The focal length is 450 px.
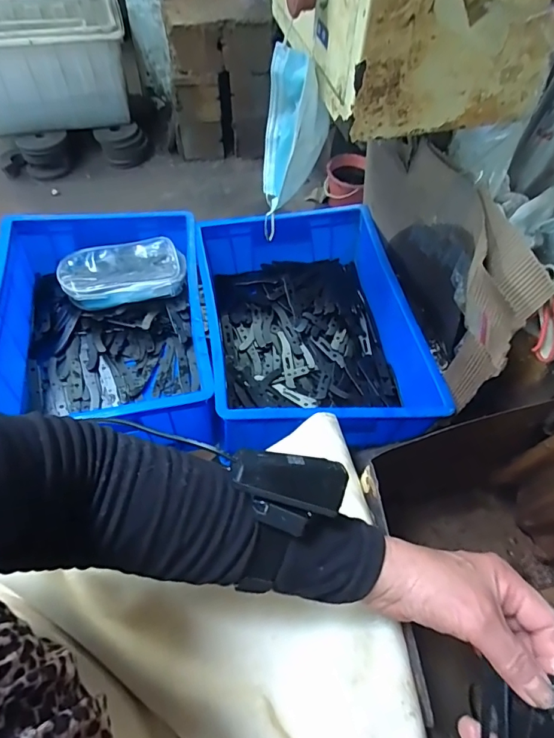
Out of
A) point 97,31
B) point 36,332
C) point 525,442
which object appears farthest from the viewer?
point 97,31

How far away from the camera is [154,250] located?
78.6cm

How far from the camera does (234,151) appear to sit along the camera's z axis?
2.104m

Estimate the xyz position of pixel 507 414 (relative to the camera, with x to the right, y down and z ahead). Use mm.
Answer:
(231, 45, 455)

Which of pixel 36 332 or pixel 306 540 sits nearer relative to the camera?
pixel 306 540

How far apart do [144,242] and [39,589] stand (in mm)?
600

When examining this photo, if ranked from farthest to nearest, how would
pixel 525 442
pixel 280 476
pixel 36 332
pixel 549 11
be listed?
pixel 36 332
pixel 525 442
pixel 549 11
pixel 280 476

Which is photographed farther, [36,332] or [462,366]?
[36,332]

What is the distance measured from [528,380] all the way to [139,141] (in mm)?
2028

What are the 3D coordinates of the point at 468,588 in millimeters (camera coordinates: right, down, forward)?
(120, 138, 284)

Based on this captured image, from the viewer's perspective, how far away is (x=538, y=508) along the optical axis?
534 millimetres

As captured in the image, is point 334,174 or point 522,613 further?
point 334,174

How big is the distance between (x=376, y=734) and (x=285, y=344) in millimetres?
537

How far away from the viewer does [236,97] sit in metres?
2.008

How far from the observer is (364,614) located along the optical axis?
1.210 ft

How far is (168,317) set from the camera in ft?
2.518

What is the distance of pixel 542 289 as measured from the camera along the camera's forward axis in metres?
0.441

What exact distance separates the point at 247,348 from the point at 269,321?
0.241 ft

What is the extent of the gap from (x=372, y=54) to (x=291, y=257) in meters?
0.483

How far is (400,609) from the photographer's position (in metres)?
0.293

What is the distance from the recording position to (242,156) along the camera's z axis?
82.11 inches

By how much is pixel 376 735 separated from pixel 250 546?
0.184 meters

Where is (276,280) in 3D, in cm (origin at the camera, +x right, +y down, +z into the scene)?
(-0.2, -16.2, 82.6)
